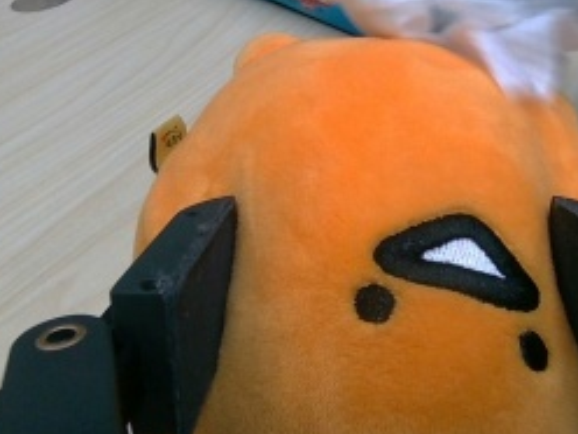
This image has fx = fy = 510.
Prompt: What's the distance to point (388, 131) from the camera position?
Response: 89 mm

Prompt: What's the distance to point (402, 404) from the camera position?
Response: 75 mm

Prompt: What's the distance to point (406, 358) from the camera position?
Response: 77 mm

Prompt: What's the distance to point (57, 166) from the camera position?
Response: 265 mm

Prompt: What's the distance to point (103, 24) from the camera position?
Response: 376 mm

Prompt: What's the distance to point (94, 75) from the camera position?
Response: 324 mm

